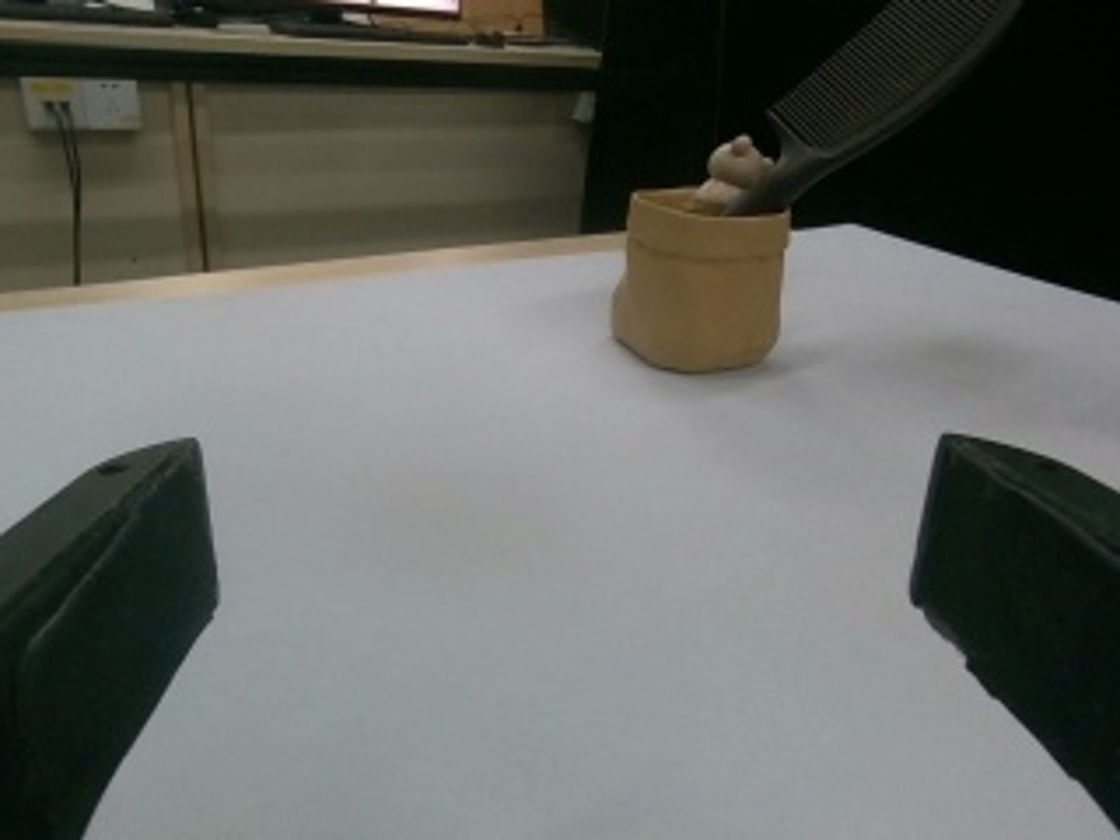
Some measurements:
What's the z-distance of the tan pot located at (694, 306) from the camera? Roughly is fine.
35 cm
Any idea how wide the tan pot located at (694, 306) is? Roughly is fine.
7 cm
